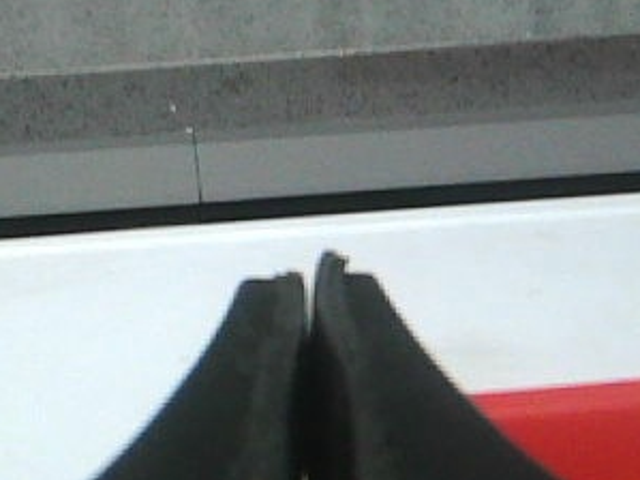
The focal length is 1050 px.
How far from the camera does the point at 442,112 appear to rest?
53.8 centimetres

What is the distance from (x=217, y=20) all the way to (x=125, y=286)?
0.154 metres

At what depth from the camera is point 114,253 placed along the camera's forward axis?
21.57 inches

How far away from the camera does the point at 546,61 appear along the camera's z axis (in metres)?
0.524

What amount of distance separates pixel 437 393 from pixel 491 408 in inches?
12.01

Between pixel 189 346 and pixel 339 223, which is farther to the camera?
pixel 339 223

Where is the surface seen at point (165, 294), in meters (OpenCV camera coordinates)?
(-0.074, 0.026, 0.514)

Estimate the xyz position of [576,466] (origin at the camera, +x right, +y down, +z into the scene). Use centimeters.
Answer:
(9.0, 7.8, 38.7)

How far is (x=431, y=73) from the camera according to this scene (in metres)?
0.525

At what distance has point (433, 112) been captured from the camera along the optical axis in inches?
21.16

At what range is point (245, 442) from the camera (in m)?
0.082

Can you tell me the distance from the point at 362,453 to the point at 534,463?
0.041 ft

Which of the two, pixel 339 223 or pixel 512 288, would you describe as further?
pixel 339 223

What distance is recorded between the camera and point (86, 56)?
0.532m

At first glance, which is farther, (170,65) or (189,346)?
(170,65)

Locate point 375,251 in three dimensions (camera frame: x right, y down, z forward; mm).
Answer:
(28, 6, 537)

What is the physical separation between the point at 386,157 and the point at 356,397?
0.484 meters

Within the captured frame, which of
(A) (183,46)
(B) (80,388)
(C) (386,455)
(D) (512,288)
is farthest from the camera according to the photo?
(A) (183,46)

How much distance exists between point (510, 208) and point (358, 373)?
48.3 cm

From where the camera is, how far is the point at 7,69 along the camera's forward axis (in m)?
0.525

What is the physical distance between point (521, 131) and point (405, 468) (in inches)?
19.72

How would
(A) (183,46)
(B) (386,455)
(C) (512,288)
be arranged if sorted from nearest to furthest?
(B) (386,455), (C) (512,288), (A) (183,46)

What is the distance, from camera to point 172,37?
0.549 meters
